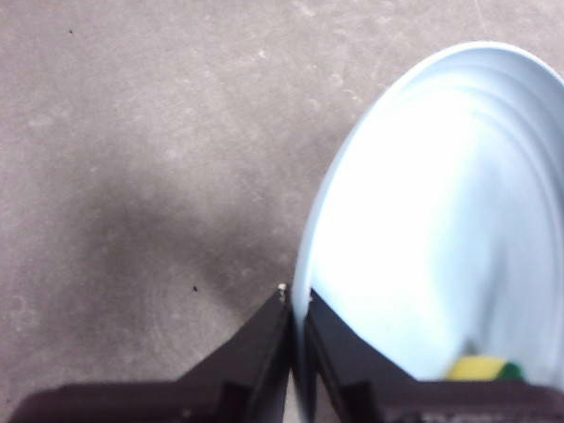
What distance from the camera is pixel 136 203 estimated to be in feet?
0.995

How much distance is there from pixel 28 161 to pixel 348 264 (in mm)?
259

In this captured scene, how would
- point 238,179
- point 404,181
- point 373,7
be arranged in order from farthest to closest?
point 373,7 → point 238,179 → point 404,181

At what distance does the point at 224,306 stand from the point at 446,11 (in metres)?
0.392

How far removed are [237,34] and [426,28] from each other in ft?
0.648

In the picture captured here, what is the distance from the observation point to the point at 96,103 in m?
0.335

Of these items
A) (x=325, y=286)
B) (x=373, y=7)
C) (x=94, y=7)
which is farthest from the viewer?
(x=373, y=7)

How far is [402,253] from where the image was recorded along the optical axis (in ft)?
0.565

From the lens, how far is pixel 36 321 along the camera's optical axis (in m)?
0.264

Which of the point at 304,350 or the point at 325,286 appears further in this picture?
the point at 325,286

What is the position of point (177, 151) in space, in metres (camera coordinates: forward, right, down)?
(0.327, -0.079, -0.046)

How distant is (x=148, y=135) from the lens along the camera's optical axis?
1.081ft

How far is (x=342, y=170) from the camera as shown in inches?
4.95

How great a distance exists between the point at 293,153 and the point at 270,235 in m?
0.076

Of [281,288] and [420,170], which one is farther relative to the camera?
[420,170]

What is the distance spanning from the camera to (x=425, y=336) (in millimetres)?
178

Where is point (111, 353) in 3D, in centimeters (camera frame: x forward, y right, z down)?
(26.2, -10.3, 8.6)

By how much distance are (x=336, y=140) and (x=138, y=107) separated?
16.1 cm

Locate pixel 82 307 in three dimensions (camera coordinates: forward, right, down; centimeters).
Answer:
(27.0, -12.4, 6.0)

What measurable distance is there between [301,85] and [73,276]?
237mm

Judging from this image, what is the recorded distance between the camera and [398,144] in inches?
6.39

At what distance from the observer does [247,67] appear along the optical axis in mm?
377

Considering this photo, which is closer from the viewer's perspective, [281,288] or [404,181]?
[281,288]
